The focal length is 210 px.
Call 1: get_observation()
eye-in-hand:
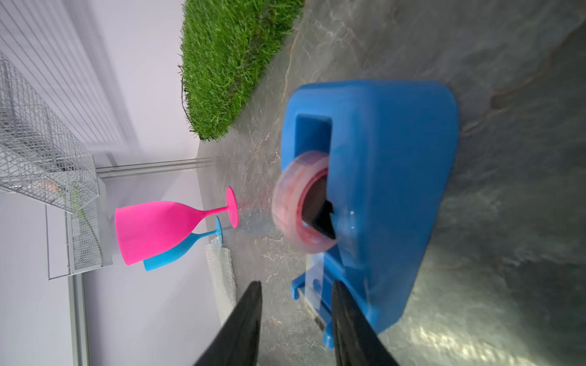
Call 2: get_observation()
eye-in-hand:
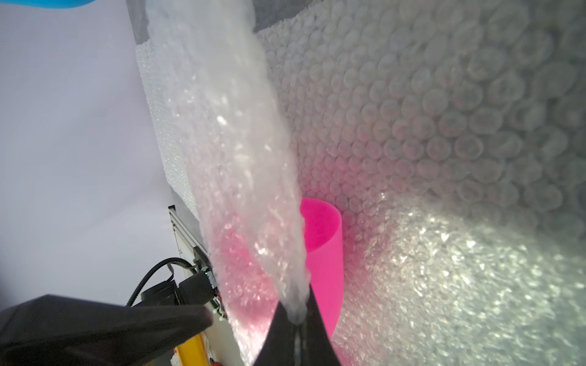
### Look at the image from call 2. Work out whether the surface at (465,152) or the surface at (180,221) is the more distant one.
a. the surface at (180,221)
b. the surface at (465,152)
a.

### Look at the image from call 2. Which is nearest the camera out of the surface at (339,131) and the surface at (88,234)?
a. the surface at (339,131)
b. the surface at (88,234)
a.

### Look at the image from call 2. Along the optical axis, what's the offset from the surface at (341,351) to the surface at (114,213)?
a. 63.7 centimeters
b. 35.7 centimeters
b.

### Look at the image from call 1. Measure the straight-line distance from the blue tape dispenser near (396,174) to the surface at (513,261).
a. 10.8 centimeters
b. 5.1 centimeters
b.

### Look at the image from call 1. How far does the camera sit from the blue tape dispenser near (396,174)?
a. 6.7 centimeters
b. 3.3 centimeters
a.

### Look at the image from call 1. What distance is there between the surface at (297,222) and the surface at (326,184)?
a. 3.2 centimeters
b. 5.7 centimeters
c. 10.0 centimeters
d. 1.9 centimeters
d.

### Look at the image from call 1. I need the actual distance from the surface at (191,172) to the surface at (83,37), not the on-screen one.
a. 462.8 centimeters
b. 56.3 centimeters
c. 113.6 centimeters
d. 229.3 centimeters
b.

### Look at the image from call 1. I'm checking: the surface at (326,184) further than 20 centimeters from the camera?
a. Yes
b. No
b.

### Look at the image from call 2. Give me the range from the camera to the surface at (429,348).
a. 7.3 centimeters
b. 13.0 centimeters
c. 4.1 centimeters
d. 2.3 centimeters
b.

